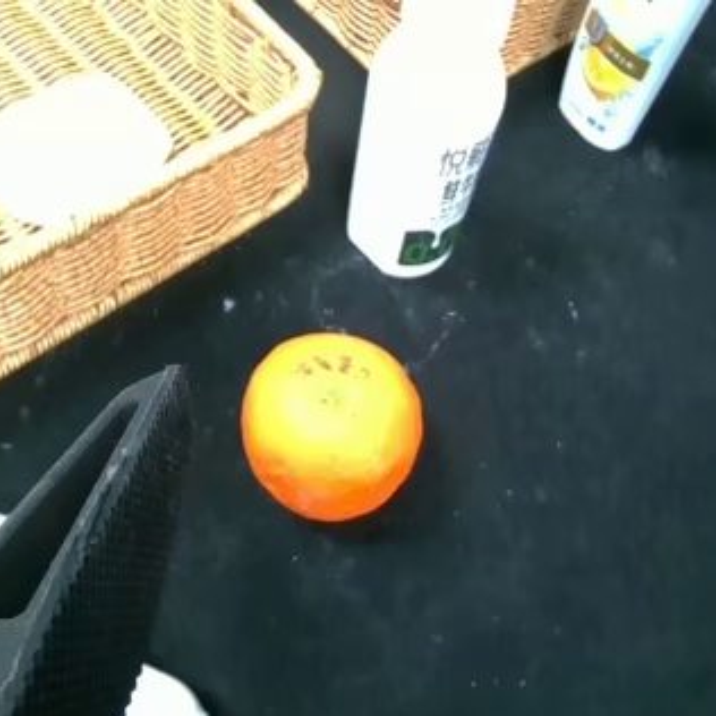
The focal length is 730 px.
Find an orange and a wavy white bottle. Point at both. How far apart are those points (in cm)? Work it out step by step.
Orange: at (334, 404), depth ≈ 26.8 cm
Wavy white bottle: at (440, 78), depth ≈ 28.7 cm
Difference across the image ≈ 13.5 cm
Depth difference = 28.7 - 26.8 = 1.9 cm
Distance = sqrt(difference across the image^2 + depth difference^2) = sqrt(13.5^2 + 1.9^2) = 13.6 cm
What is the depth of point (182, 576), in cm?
29.9
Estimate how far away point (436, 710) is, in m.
0.29
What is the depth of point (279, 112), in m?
0.33
